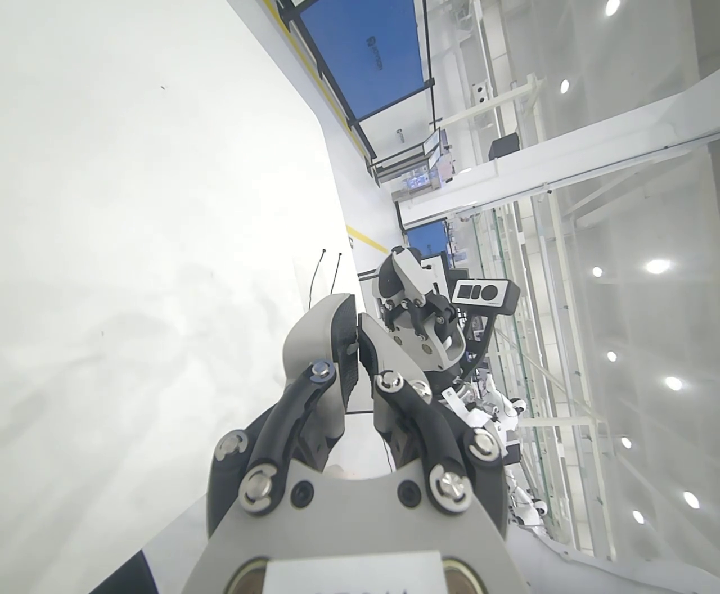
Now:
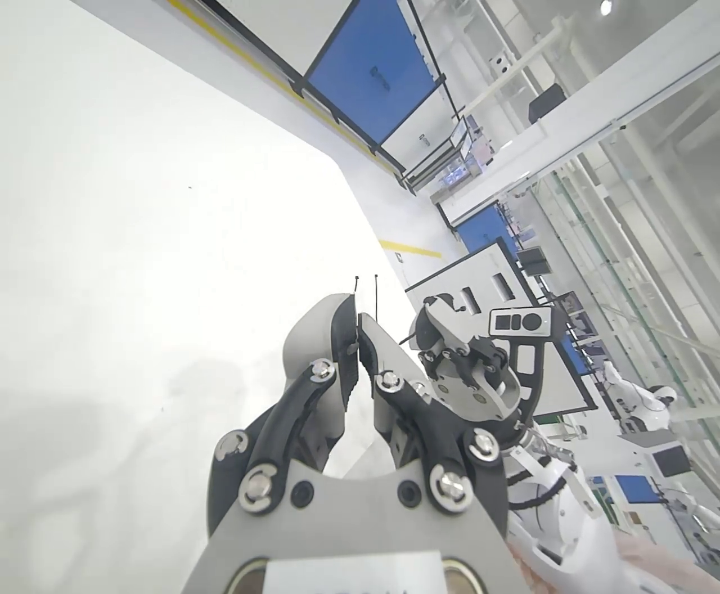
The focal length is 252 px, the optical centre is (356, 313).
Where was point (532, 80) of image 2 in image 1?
[500, 121]
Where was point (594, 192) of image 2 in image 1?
[516, 236]
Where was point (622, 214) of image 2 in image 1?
[529, 261]
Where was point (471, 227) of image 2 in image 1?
[419, 234]
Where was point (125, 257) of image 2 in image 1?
[80, 145]
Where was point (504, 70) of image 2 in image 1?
[481, 100]
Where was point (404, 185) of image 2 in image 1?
[371, 173]
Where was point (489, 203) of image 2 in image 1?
[439, 218]
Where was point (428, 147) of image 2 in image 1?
[402, 143]
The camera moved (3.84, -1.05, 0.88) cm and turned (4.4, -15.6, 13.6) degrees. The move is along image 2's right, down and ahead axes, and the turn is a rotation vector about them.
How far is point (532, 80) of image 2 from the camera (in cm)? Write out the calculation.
Same point in image 1: (500, 121)
Lens distortion: small
With the camera's turn undone = (500, 121) rotated by (-4.4, 15.6, -13.6) degrees = (536, 78)
Shift in x = 536 - 532 = 4 px, too small to triangulate
Depth by eye ~ 392.3 cm
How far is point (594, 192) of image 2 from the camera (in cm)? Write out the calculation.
Same point in image 1: (516, 236)
Lens distortion: small
With the camera's turn undone = (516, 236) rotated by (-4.4, 15.6, -13.6) degrees = (599, 189)
Shift in x = 599 - 594 = 5 px, too small to triangulate
Depth by eye ~ 392.9 cm
